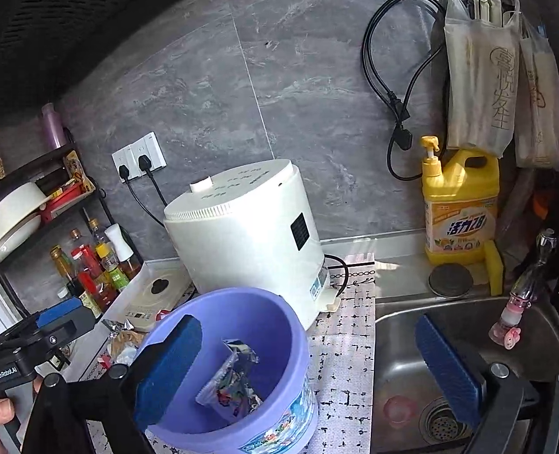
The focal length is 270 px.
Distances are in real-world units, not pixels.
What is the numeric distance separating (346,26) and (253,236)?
0.379 m

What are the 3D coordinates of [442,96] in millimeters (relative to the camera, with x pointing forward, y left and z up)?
(362, -271, 228)

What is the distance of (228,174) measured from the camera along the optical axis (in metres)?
0.469

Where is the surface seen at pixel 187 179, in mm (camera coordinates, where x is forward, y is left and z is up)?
(593, 214, 109)

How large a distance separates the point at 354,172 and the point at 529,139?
1.084 feet

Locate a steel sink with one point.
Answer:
(462, 332)

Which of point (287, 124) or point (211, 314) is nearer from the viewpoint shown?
point (211, 314)

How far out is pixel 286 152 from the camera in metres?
0.502

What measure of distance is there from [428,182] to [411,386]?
372 millimetres

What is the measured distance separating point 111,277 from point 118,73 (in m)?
0.550

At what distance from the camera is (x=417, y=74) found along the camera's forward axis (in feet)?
1.043

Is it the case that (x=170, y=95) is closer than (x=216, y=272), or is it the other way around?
(x=216, y=272)

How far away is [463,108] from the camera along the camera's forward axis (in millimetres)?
308

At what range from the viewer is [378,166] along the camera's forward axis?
1.523 feet

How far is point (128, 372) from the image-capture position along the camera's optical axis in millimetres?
70

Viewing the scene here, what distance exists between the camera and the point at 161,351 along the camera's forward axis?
8.5cm

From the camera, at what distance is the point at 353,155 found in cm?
46.9

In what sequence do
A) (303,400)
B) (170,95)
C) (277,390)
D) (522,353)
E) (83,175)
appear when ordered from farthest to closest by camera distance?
(83,175)
(170,95)
(522,353)
(303,400)
(277,390)
